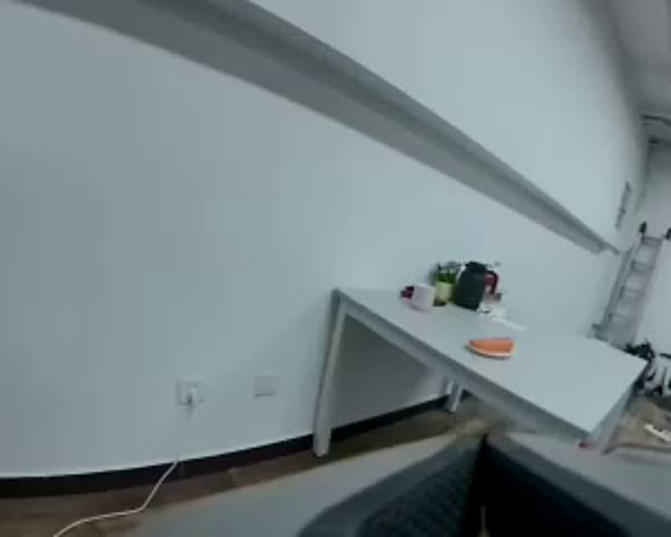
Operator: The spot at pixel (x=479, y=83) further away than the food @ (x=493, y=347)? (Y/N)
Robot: Y.
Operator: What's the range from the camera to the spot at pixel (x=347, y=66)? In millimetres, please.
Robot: Measured from the camera, the spot at pixel (x=347, y=66) is 978 millimetres away.
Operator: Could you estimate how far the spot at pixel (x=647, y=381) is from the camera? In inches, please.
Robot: Along the camera's viewing axis, the spot at pixel (x=647, y=381) is 94.2 inches out.
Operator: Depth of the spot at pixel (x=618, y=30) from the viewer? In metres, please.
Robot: The spot at pixel (x=618, y=30) sits 1.689 metres from the camera.
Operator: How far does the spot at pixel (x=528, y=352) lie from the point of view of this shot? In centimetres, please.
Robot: The spot at pixel (x=528, y=352) sits 94.8 centimetres from the camera.
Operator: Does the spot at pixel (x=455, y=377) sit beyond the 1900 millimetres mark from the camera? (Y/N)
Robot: N.
